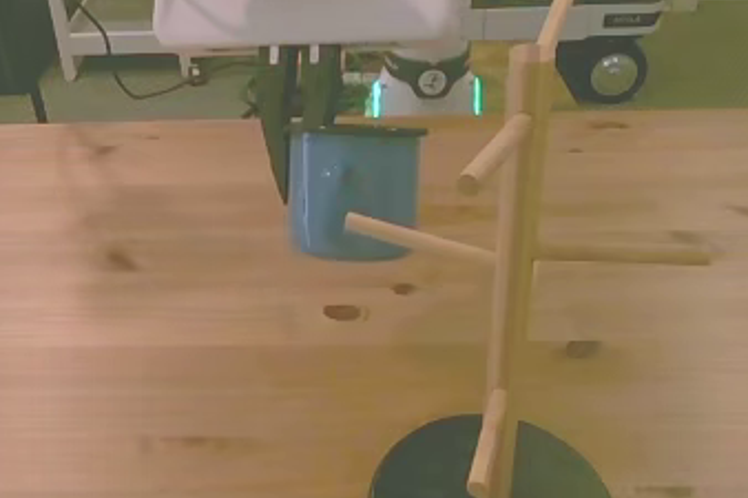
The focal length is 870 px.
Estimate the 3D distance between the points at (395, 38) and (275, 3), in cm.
7.9
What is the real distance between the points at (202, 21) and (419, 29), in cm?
14.4
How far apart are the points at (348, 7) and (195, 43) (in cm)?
11.6
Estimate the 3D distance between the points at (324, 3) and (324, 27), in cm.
1.5
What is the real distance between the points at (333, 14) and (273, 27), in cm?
4.0
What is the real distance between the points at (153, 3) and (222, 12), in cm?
5.1
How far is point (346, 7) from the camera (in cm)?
53.4
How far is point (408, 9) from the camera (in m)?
0.520
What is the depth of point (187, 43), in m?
0.592
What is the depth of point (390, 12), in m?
0.524
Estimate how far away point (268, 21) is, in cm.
55.2
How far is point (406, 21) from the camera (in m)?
0.521
